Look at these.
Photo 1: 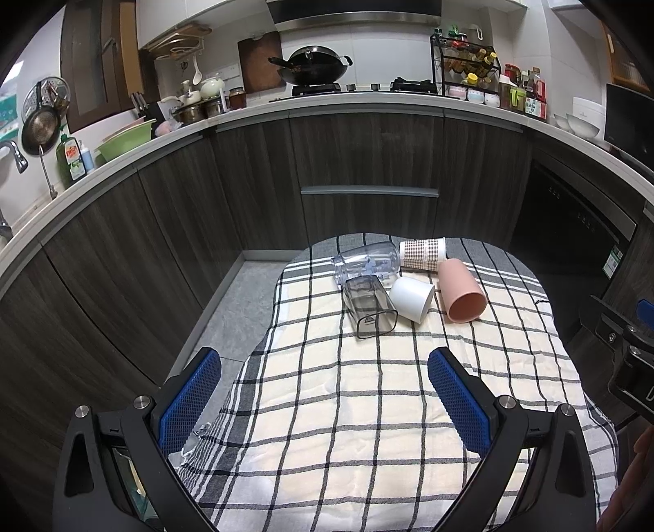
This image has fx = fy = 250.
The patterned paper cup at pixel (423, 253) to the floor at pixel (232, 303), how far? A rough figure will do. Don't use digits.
Ninety-nine centimetres.
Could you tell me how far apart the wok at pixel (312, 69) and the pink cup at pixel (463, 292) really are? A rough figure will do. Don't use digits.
One hundred nine centimetres.
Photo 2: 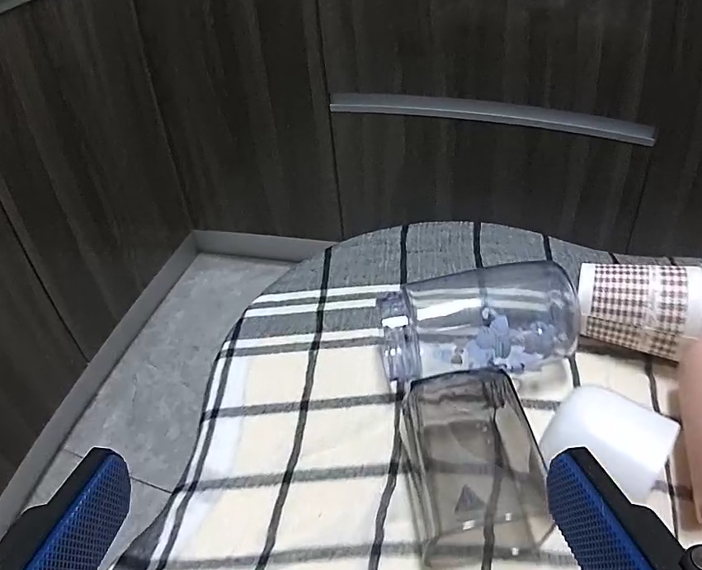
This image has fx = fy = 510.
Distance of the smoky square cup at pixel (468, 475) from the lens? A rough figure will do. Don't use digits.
Twenty-eight centimetres.
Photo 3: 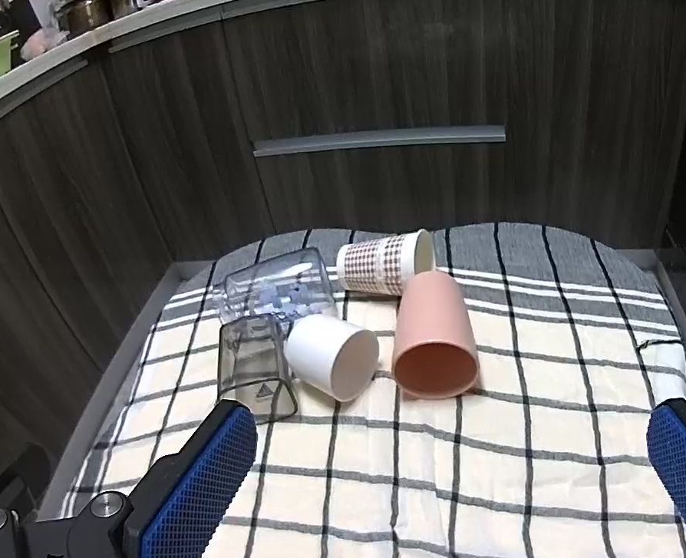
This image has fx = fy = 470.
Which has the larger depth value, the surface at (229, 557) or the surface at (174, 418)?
The surface at (174, 418).
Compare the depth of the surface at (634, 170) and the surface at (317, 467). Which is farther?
The surface at (634, 170).
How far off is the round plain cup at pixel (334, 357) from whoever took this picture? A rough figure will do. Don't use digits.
Thirty-nine centimetres.
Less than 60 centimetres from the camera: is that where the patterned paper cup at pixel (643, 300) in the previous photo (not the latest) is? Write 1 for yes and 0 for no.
1
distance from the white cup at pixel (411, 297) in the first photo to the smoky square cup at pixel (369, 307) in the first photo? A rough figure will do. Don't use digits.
Eight centimetres.
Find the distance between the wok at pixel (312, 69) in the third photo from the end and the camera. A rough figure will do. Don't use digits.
Eighty-three centimetres.
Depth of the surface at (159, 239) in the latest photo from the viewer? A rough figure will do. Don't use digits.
One hundred thirty-seven centimetres.
